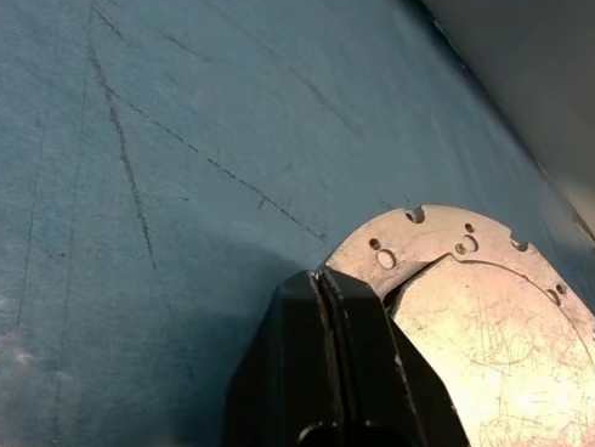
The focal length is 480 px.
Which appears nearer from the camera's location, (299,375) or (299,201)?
(299,375)

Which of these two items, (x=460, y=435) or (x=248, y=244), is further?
(x=248, y=244)

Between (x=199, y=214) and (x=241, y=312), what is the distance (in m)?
0.032

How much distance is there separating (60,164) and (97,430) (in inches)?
2.41

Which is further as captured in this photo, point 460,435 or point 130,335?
point 130,335

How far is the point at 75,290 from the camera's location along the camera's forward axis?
101mm

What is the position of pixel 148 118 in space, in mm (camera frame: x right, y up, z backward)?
(-45, 31, -143)

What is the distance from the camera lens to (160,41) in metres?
0.166

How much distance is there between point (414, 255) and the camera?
0.116 meters

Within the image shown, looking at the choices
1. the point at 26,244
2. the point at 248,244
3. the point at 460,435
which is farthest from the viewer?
the point at 248,244

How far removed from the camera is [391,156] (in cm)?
29.1

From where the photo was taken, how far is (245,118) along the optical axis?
0.608 feet

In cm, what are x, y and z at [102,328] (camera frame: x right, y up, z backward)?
(-4.2, -2.3, -10.2)

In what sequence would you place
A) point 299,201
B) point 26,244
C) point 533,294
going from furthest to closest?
point 299,201, point 533,294, point 26,244

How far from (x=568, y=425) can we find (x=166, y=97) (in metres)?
0.143

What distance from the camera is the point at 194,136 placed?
157mm

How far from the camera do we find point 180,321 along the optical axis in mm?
119

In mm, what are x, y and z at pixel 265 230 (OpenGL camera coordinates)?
(-11, -3, -163)

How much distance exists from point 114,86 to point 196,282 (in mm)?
62

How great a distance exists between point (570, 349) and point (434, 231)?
46 millimetres

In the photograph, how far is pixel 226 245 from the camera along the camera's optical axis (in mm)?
145

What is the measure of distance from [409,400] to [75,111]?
107 millimetres

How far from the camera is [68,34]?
5.24 inches
